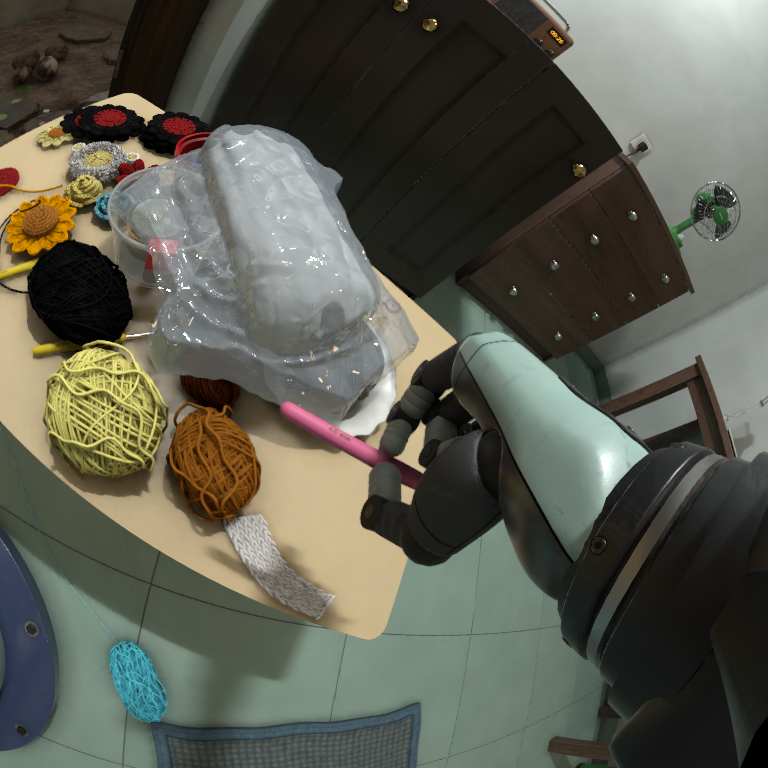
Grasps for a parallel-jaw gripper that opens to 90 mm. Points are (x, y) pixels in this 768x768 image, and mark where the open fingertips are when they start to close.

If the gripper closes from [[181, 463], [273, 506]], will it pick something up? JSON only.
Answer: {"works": false, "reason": "finger_hits_object"}

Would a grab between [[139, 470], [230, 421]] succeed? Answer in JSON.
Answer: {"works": false, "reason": "blocked"}

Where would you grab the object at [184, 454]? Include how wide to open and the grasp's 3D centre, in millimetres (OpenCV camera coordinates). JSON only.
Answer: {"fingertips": [[168, 482], [255, 439]], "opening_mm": 85, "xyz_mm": [-137, 61, 255]}

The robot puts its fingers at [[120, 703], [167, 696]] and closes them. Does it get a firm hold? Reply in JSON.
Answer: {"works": true}

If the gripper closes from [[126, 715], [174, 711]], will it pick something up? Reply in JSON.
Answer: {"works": false, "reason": "off_balance"}

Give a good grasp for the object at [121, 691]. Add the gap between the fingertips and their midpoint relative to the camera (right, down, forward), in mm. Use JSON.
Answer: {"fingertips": [[115, 692], [162, 683]], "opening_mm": 89, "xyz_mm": [-394, 490, 311]}

